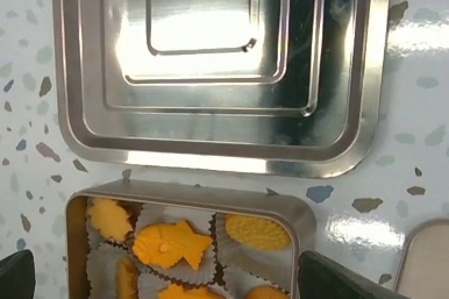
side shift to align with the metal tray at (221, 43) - right: 39 mm
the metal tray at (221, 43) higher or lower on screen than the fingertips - higher
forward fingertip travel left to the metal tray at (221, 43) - 225 mm
